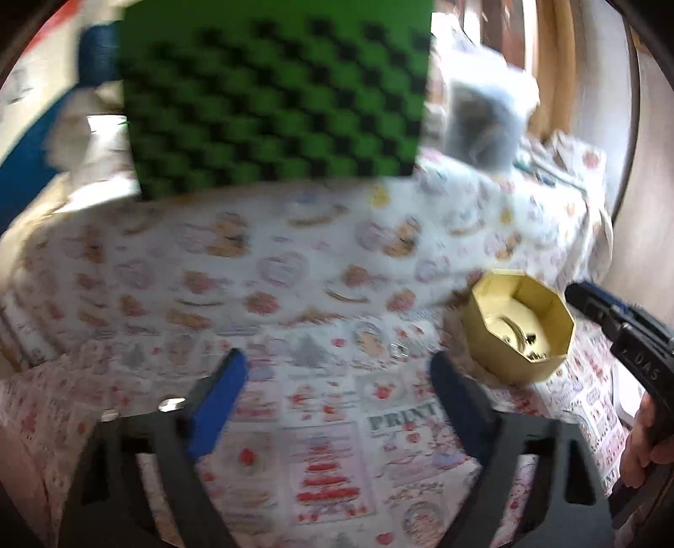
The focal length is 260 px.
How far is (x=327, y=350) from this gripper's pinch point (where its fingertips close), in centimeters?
8.7

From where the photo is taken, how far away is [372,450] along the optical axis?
149mm

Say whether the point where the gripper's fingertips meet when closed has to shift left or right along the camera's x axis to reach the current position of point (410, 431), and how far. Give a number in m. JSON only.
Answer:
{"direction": "right", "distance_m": 0.055}

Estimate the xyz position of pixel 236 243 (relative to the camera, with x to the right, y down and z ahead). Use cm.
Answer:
(-7.0, -2.7, 17.3)

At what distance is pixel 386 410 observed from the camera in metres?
0.174

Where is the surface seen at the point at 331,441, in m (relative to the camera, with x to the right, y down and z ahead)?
(-0.002, 0.110, 0.154)

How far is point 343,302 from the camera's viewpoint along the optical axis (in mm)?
232

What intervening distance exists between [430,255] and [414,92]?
5.42 inches

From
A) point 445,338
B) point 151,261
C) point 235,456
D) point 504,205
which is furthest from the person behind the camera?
point 445,338

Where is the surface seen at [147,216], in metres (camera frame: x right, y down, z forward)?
(-0.131, -0.046, 0.142)

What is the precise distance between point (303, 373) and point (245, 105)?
0.611ft

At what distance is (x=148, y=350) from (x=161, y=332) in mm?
24

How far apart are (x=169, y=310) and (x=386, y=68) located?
0.799 feet

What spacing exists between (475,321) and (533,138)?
314 millimetres

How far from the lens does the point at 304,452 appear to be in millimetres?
146

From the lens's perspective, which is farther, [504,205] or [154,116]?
[504,205]

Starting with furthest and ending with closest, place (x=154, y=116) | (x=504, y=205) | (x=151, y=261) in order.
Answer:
(x=504, y=205), (x=151, y=261), (x=154, y=116)

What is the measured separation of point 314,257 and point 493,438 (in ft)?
0.545

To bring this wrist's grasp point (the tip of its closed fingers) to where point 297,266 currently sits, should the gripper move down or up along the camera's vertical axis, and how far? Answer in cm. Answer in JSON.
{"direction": "up", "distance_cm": 4.6}

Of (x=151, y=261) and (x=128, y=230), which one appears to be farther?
(x=151, y=261)

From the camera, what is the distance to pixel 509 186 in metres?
0.176

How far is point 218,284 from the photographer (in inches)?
7.58

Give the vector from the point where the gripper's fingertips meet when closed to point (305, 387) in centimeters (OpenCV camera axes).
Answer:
(-2.3, 4.6, 5.6)

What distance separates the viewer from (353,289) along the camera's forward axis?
223 millimetres

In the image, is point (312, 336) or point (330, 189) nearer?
point (330, 189)

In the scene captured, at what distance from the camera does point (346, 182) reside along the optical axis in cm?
15.8

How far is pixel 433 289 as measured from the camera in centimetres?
24.2
